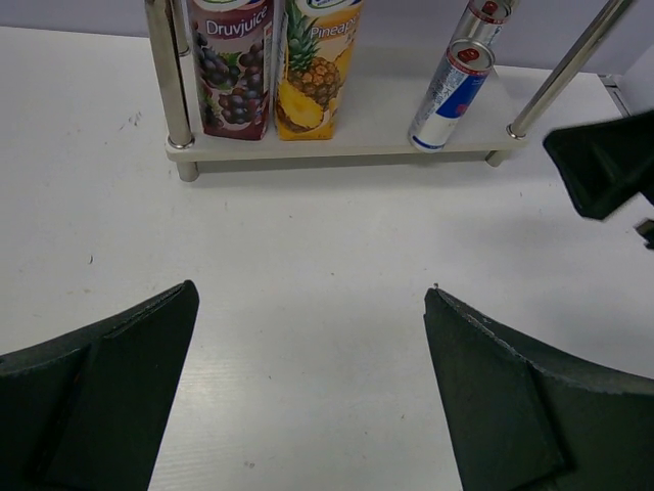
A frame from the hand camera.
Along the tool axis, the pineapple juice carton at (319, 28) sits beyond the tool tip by thirty centimetres.
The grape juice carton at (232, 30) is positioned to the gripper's left.
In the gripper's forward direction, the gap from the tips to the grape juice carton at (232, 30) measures twenty-eight centimetres.
